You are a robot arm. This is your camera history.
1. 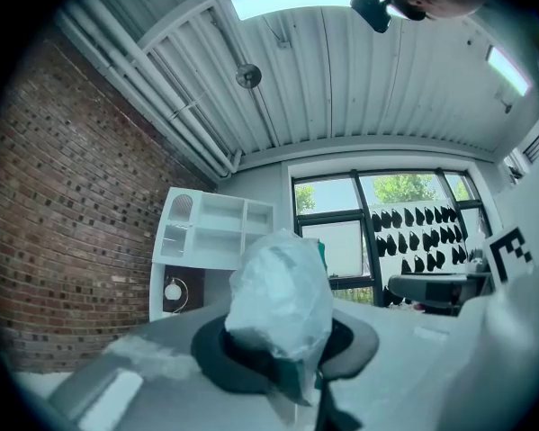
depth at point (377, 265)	3.9 feet.
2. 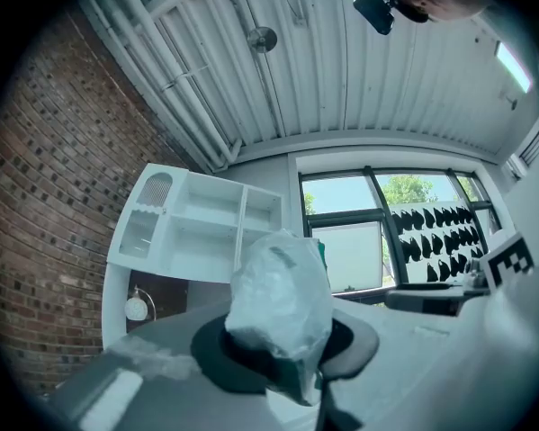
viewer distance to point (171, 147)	3.7 feet.
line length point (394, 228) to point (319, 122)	4.6 feet.
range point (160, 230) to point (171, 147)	3.3 feet.
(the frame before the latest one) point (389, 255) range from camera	4.1 feet.
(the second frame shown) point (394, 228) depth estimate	3.4 feet.
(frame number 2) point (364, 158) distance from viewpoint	4.5 feet.
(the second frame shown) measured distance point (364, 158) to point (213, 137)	5.5 feet.
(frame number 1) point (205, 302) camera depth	4.6 feet.
